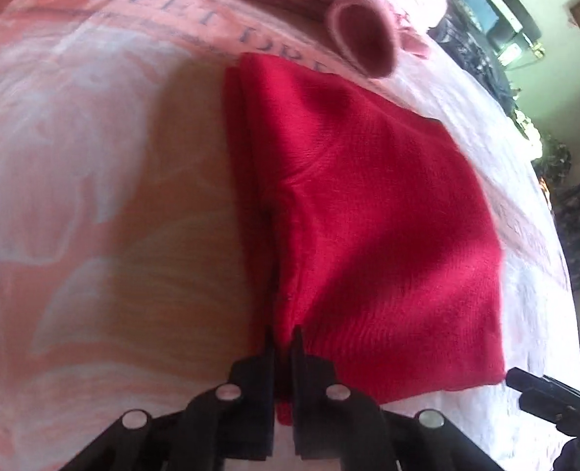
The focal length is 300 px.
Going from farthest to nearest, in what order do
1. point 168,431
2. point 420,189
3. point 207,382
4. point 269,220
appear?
point 420,189, point 269,220, point 207,382, point 168,431

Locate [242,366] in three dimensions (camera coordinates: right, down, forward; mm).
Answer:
(-15, 41, 87)

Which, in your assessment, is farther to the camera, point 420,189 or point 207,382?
point 420,189

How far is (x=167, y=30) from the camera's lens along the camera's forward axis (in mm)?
202

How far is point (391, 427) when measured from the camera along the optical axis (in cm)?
6.5

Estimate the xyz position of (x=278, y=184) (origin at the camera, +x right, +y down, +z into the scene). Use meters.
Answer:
(-0.006, -0.026, 0.153)

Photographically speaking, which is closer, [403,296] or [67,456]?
[67,456]

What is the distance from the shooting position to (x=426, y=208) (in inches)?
7.48

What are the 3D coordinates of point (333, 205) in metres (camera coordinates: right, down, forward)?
(0.023, -0.016, 0.160)

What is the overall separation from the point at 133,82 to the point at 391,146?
187 millimetres

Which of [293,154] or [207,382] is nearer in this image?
[207,382]

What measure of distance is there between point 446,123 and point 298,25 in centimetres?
28.1

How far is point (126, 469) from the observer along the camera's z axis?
4.3 centimetres

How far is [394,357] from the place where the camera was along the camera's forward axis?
14.3cm

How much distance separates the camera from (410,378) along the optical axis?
0.145 meters

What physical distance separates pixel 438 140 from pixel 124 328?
0.930 ft

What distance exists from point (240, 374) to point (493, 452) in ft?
1.034

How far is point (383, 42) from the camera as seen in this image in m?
0.292

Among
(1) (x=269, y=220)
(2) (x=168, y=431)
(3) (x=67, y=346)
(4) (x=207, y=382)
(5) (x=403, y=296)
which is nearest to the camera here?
(2) (x=168, y=431)

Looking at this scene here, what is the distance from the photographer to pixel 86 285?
0.110m

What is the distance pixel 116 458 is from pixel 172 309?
85 millimetres

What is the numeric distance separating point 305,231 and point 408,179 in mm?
100

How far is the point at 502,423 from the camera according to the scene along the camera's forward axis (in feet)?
0.720
